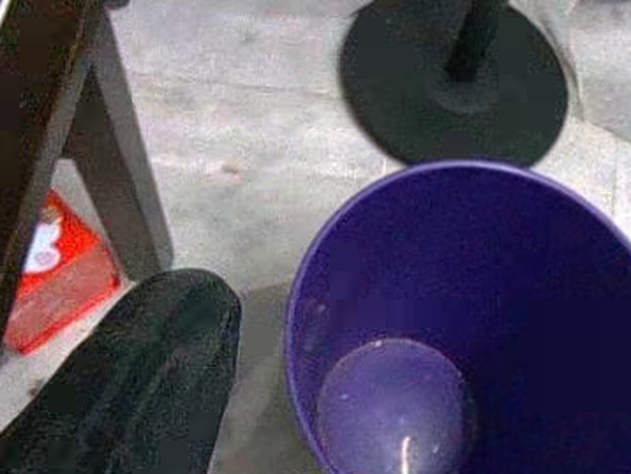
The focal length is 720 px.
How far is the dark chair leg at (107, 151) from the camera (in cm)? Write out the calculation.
Actual span: about 4.7 cm
Edges: (75, 161), (142, 142)
Span in the image = sqrt((142 - 75)^2 + (161 - 142)^2) = 70 px
Depth = focal length * actual span / span in the image = 720 * 4.7 / 70 = 48.3 cm
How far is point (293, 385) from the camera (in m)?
0.423
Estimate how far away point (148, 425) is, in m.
0.071
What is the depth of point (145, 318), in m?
0.082
